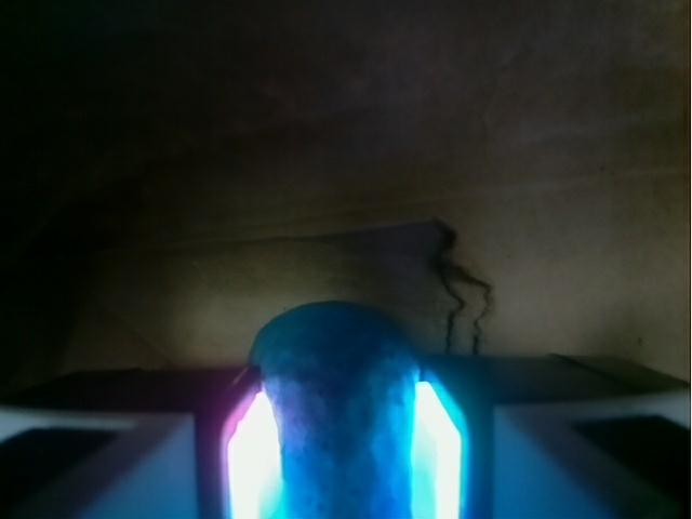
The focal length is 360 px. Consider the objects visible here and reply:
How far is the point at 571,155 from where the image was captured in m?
0.08

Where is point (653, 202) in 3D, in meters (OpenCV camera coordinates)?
(0.075, -0.014, 0.075)

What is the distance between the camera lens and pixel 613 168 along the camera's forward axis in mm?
76

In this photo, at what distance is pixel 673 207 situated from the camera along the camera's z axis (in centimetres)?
7.5

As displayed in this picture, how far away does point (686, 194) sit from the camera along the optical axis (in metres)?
0.07

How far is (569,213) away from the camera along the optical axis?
7.7 centimetres

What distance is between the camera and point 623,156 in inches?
2.98

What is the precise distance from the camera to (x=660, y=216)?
0.07 m

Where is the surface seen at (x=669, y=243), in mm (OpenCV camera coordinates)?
(78, -5, 75)

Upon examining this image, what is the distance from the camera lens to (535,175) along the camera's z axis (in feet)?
0.25

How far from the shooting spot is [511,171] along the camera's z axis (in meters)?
0.08
